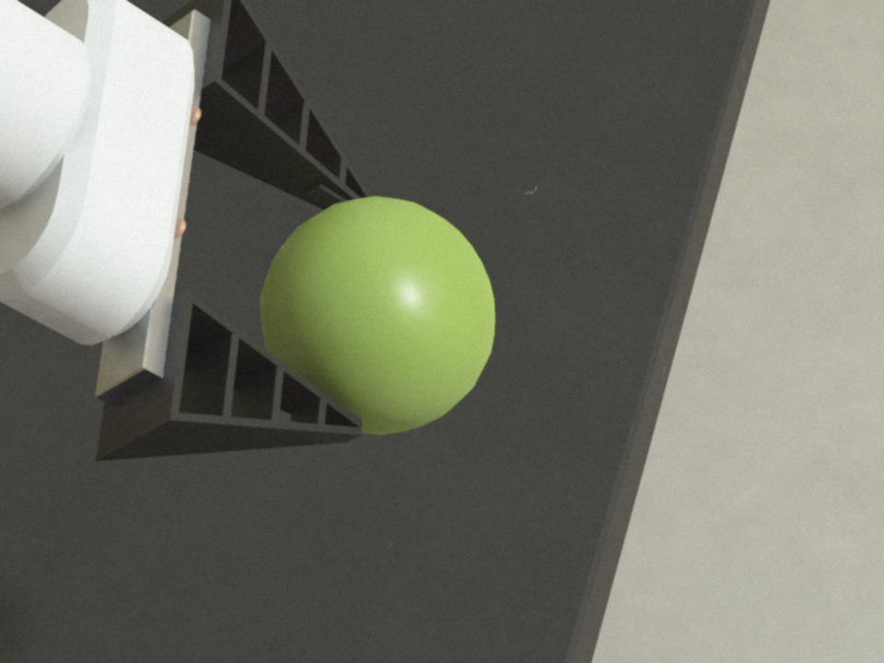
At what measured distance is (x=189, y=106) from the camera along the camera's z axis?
0.56 m

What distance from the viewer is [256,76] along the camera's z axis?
0.60 meters

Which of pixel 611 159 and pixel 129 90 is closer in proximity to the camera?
pixel 129 90

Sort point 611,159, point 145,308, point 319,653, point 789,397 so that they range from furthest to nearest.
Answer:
point 789,397 → point 611,159 → point 319,653 → point 145,308

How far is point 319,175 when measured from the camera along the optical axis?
1.993 feet

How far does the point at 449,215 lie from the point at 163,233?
1.196 ft

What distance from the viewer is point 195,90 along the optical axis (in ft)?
1.90

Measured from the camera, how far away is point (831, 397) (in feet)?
5.57

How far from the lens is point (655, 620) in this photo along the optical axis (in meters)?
1.57

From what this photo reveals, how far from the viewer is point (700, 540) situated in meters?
1.61

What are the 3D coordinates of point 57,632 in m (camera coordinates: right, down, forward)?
(-0.126, 0.099, 0.765)

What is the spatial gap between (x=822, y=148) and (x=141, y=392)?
4.676 ft

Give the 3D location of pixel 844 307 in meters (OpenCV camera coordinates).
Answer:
(0.305, -0.018, 1.765)

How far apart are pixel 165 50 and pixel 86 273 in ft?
0.22

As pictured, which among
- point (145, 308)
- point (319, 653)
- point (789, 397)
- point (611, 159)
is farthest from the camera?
point (789, 397)

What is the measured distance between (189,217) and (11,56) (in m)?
0.39

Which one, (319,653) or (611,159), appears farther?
(611,159)

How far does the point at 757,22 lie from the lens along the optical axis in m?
0.99

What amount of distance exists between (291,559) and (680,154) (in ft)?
0.79

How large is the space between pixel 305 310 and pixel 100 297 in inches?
2.61

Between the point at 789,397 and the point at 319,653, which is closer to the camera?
the point at 319,653

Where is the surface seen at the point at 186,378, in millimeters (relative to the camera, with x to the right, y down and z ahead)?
(-61, 11, 558)

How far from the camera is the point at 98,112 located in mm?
536
